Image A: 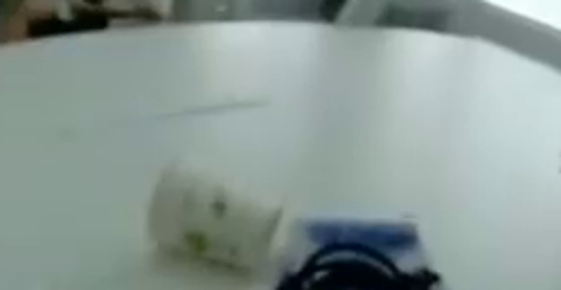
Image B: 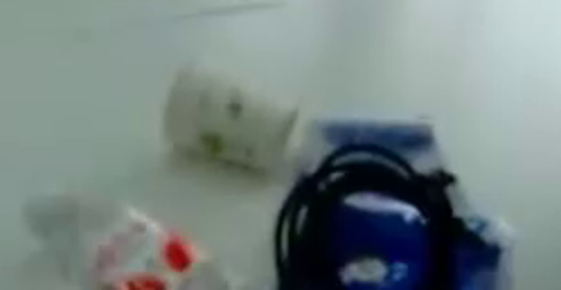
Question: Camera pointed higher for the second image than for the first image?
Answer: No.

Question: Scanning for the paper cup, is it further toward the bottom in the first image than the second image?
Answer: Yes.

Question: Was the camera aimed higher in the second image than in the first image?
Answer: No.

